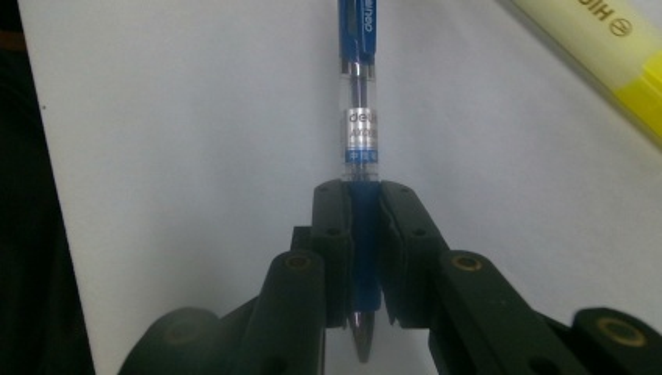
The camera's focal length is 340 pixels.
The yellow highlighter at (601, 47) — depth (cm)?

12.8 cm

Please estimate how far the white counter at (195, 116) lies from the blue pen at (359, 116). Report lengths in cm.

9.7 cm

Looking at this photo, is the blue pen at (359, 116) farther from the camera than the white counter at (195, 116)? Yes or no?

no

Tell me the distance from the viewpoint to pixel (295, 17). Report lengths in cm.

15.9 cm

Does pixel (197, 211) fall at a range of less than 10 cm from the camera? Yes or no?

no

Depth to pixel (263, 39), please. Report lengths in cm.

15.9 cm

